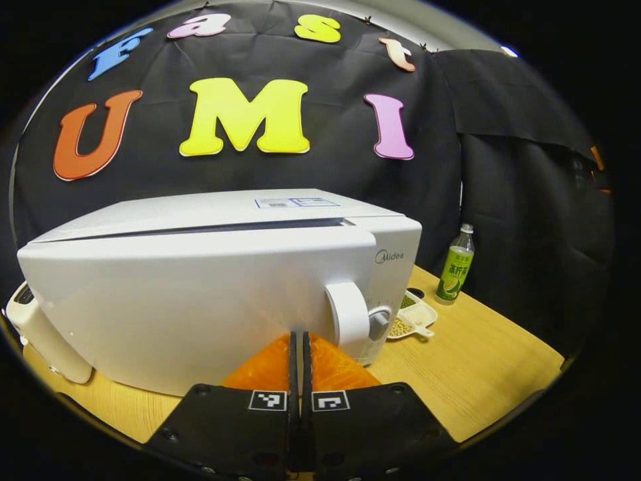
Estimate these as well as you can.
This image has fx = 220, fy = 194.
(1) Can you tell me whether the dish @ (414, 314) or the white microwave @ (200, 294) is closer to the camera? Reply in plain English.
Solution: Depth-wise, of the dish @ (414, 314) and the white microwave @ (200, 294), the nearer is the white microwave.
(2) Need depth of the spot at pixel (161, 176) from the camera. Use centimeters. Reply in plain English.
Solution: In this image, the depth of the spot at pixel (161, 176) is roughly 37.8 cm.
(3) Say the depth of the spot at pixel (376, 280). Use centimeters. Reply in plain English.
Solution: Seen from the camera, the spot at pixel (376, 280) lies at a depth of 16.7 cm.
(4) Are the camera and the spot at pixel (255, 373) separated by more than 5 cm?
Solution: yes
(5) In terms of distance to the camera, which is greater: the spot at pixel (254, 293) or the spot at pixel (441, 366)? Reply in plain English.
Solution: Comparing the spot at pixel (254, 293) with the spot at pixel (441, 366), the object at greater depth is the spot at pixel (441, 366).
